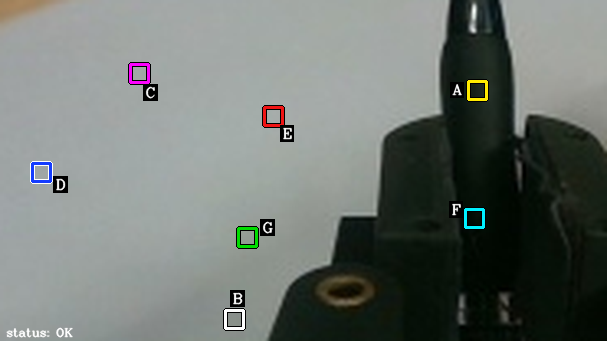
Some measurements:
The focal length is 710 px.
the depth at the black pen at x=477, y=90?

I'd say 9.2 centimeters.

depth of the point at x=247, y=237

It's about 25.0 centimeters away.

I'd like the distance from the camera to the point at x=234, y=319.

It's about 23.5 centimeters away.

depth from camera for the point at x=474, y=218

It's 9.0 centimeters away.

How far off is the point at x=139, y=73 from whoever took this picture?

About 29.1 centimeters from the camera.

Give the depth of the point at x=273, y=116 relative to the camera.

It's 27.9 centimeters away.

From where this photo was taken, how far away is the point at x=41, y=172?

Maybe 26.6 centimeters.

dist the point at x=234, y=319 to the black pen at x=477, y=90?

roughly 16.0 centimeters

